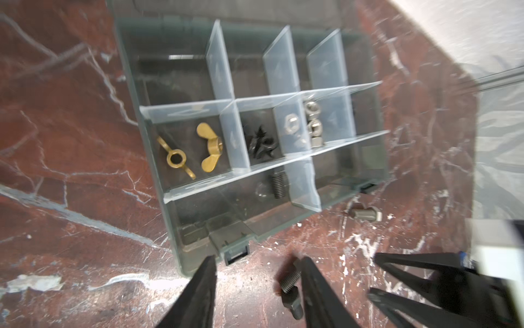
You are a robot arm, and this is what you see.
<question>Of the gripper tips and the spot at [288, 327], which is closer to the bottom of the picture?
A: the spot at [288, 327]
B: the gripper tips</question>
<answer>A</answer>
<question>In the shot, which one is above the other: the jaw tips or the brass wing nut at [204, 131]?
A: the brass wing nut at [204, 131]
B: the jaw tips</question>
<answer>A</answer>
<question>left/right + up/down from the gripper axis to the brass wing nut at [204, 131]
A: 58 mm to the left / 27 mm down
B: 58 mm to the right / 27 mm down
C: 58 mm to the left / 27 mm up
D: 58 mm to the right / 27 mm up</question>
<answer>C</answer>
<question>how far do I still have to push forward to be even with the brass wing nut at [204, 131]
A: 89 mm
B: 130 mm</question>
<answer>B</answer>
